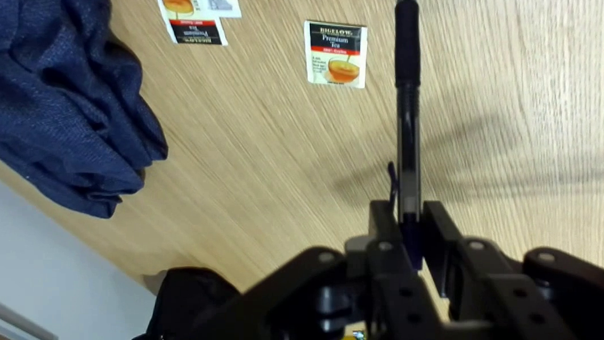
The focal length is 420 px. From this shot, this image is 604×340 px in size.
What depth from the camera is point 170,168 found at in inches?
22.30

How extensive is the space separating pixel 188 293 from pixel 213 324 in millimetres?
688

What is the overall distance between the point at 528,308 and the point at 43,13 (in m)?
0.423

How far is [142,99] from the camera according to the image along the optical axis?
0.485 meters

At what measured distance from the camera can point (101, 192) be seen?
0.591 metres

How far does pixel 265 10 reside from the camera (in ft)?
1.202

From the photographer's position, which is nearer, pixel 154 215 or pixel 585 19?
pixel 585 19

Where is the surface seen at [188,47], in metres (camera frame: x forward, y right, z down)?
(0.417, -0.109, -0.118)

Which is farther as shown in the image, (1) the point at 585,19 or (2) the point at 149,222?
(2) the point at 149,222

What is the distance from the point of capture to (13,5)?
0.351 m

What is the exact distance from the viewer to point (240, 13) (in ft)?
1.226

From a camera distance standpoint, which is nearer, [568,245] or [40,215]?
[568,245]

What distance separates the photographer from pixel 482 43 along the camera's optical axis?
1.084ft

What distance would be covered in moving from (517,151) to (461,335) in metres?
0.355

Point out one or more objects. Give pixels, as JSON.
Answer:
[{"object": "dark pen", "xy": [407, 63]}]

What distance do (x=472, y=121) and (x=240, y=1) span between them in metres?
0.234

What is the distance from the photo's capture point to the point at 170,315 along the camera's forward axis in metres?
0.718

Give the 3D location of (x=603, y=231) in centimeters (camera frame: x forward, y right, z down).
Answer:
(43.5, 32.9, 6.7)
